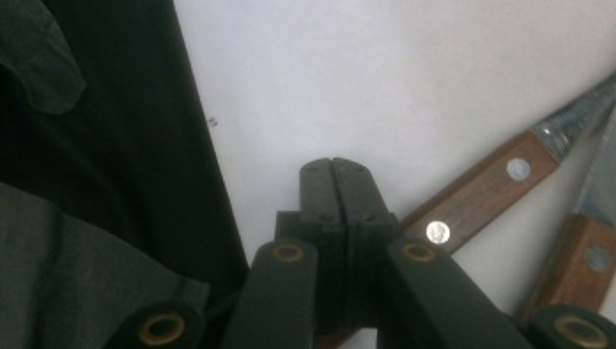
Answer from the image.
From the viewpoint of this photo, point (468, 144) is 111 mm away.
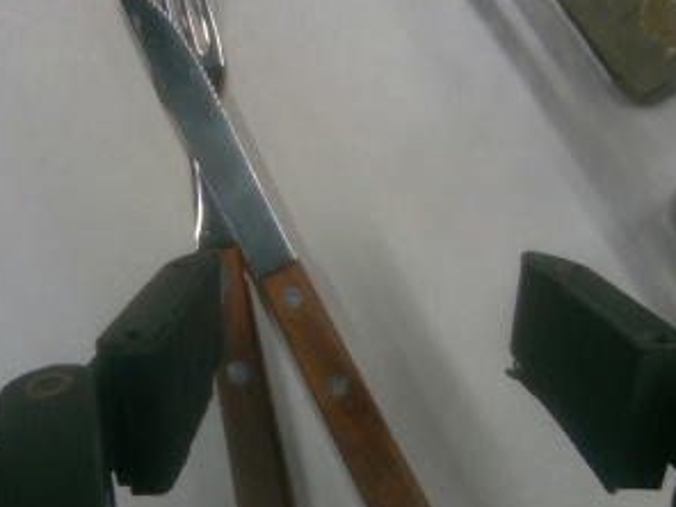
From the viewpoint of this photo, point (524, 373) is 97 mm away.
